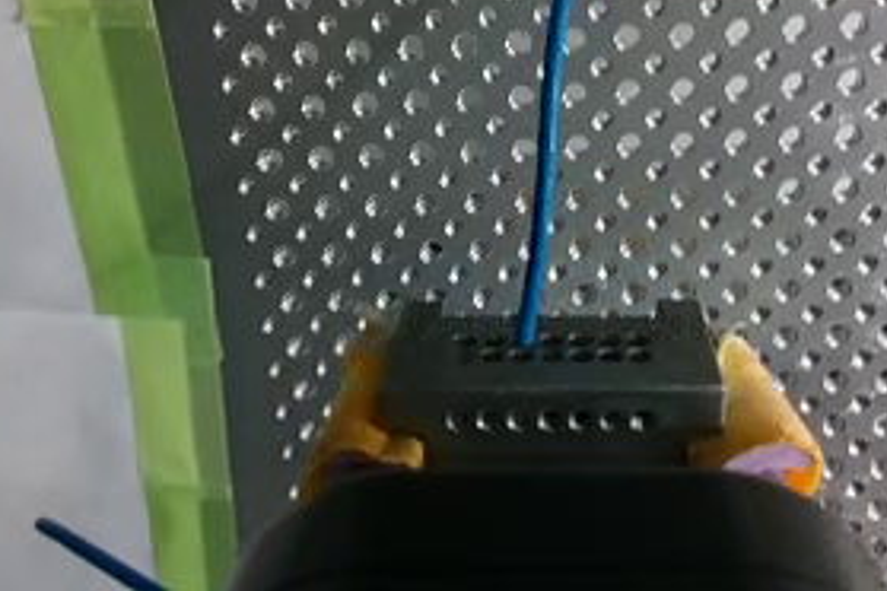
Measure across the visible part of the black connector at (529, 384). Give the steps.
Actual span ~ 4.1 cm
Endpoints: (379, 384), (720, 384)
Apparent span = 720 - 379 = 341 px
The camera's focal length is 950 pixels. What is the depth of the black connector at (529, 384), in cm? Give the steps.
Depth = focal length * actual span / apparent span = 950 * 4.1 / 341 = 11.4 cm
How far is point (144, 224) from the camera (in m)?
0.387
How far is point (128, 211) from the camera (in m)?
0.386
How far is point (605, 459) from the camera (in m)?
0.119
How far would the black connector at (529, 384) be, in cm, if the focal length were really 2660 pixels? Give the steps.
Depth = focal length * actual span / apparent span = 2660 * 4.1 / 341 = 32.0 cm
